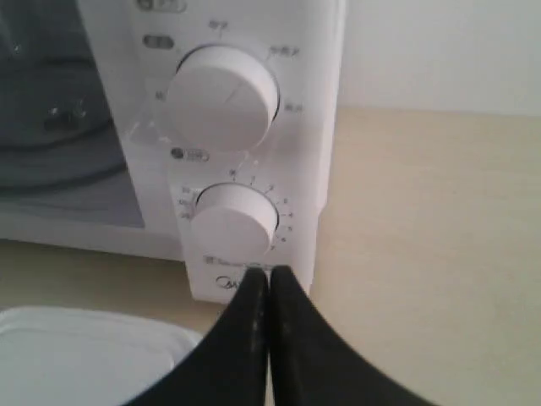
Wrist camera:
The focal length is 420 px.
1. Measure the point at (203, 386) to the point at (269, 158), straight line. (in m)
Close to 0.142 m.
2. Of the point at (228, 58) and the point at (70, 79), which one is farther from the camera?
The point at (70, 79) lies farther out.
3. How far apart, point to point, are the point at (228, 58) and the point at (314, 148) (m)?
approx 0.059 m
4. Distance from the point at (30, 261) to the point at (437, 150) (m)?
Around 0.420 m.
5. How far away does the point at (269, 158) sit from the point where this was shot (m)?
The depth is 0.198 m.
